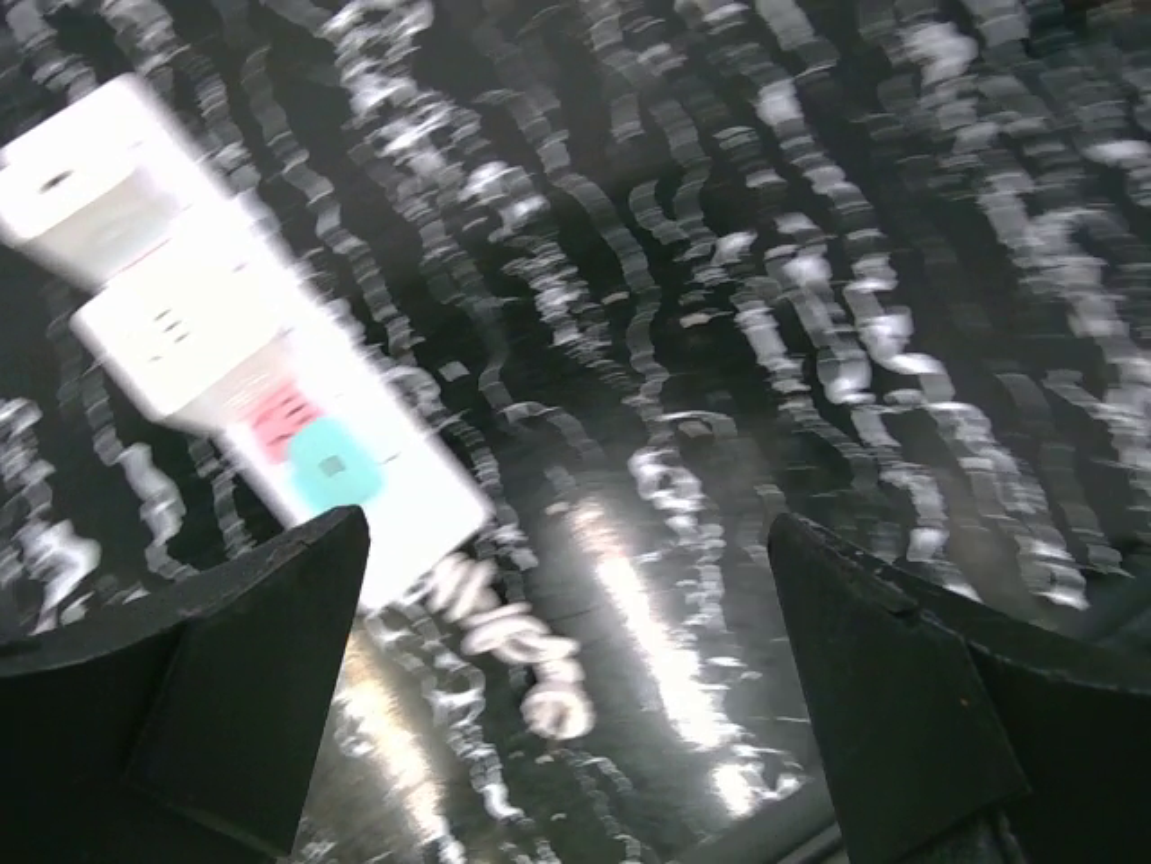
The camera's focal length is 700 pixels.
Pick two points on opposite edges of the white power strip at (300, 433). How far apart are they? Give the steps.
Real span ≈ 43.0 cm
Opposite edges: (41, 124), (555, 737)
Span in the image = √((555 − 41)² + (737 − 124)²) = 800 px
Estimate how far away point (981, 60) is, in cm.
45.9
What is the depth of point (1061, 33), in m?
0.47
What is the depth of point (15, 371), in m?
0.36
